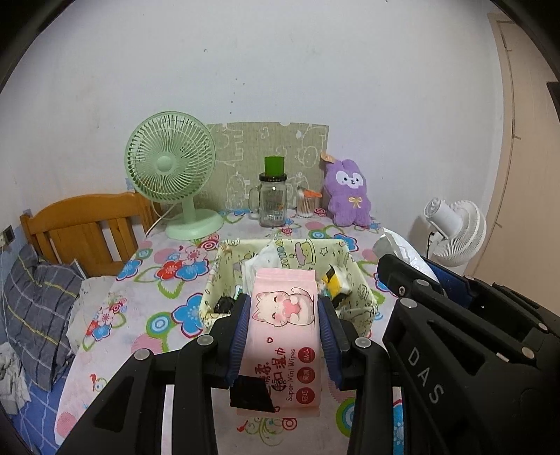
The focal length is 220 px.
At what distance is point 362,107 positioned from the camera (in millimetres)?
562

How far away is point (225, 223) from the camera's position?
0.602 m

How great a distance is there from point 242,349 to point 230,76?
26.37 inches

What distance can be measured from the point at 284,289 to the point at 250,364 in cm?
4.8

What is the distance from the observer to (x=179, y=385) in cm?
4.8

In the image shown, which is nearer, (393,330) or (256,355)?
(393,330)

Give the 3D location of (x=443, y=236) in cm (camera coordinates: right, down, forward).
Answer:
(62.1, -3.2, 66.3)

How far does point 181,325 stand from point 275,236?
0.320m

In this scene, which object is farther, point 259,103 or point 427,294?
point 259,103

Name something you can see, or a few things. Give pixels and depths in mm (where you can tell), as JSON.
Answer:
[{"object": "green desk fan", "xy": [171, 171], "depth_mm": 387}, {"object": "yellow fabric basket", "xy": [361, 280], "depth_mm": 255}, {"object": "cotton swab cup", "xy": [307, 203], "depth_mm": 626}, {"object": "bed", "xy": [87, 228]}, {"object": "purple plush rabbit", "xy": [350, 193], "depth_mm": 582}, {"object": "green lid", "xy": [274, 166], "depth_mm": 512}]

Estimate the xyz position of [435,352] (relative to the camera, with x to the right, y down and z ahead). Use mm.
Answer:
(40, 29, 41)

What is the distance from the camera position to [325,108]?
557 mm

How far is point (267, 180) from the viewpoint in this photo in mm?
517

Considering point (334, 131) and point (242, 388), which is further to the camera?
point (334, 131)

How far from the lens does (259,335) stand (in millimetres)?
101

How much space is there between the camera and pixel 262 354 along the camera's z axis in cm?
9.4

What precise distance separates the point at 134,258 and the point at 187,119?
343 millimetres

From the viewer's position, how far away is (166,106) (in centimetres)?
48.2
